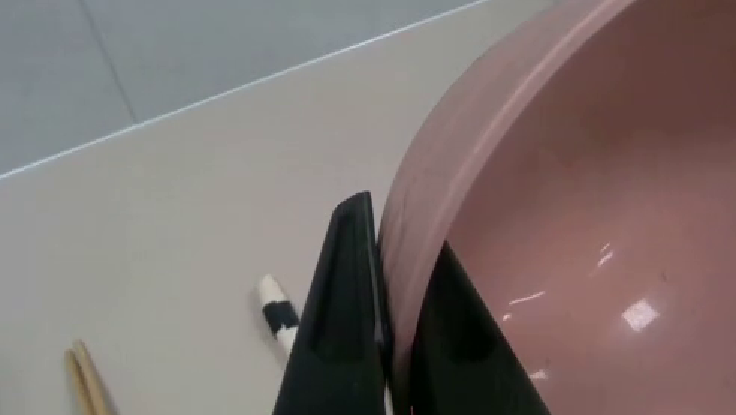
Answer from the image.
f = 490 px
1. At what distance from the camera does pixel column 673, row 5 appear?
Roughly 10.8 centimeters
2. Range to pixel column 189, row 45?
Roughly 55.8 centimeters
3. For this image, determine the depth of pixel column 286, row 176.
Roughly 50.8 centimeters
